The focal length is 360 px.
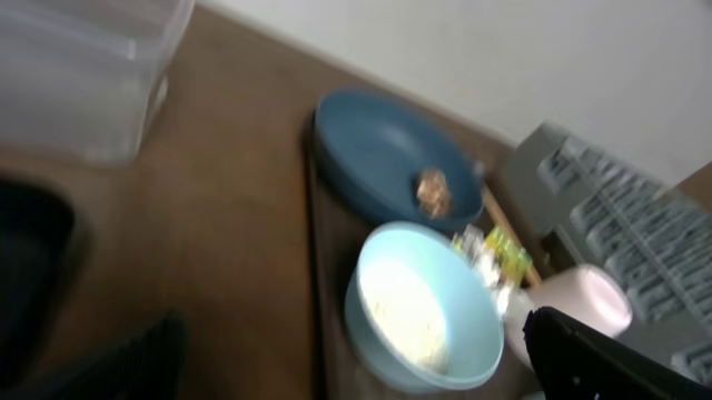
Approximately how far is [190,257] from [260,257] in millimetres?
47

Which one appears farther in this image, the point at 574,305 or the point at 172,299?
the point at 574,305

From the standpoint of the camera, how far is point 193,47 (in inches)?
15.79

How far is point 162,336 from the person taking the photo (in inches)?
3.28

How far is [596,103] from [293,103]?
0.598 m

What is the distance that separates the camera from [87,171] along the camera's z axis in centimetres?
23.8

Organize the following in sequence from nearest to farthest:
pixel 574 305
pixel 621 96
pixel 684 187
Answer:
1. pixel 574 305
2. pixel 621 96
3. pixel 684 187

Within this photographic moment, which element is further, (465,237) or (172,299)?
(465,237)

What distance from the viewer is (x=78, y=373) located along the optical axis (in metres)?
0.061

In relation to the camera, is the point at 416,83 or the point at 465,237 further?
the point at 416,83

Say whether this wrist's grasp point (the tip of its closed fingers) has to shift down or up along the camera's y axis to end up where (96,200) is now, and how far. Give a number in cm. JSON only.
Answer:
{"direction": "up", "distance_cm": 3.4}

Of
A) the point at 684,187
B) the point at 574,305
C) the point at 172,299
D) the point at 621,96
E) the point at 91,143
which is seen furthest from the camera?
the point at 684,187

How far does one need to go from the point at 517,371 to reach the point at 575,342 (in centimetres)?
27.2

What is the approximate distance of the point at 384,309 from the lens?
0.256 metres

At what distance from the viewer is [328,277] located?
27.4 cm

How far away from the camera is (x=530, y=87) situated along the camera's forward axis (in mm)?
643

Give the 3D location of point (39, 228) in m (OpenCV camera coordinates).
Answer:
(-0.175, 0.015, 0.196)

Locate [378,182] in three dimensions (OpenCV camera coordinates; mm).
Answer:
(21, -19, 385)

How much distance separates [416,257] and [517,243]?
20.9 cm

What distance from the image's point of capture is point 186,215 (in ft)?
0.829

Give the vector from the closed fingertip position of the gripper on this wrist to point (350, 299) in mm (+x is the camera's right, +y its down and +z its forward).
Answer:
(-4, 31, 143)

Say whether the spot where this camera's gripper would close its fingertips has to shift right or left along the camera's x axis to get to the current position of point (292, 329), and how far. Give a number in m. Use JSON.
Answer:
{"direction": "left", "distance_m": 0.042}

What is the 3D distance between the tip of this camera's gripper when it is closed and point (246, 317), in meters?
0.153

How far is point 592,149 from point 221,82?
56.5 cm

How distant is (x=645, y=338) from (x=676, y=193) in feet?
1.578

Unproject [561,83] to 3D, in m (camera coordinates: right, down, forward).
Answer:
(0.364, -0.211, 0.645)

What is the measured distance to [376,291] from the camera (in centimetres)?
26.3
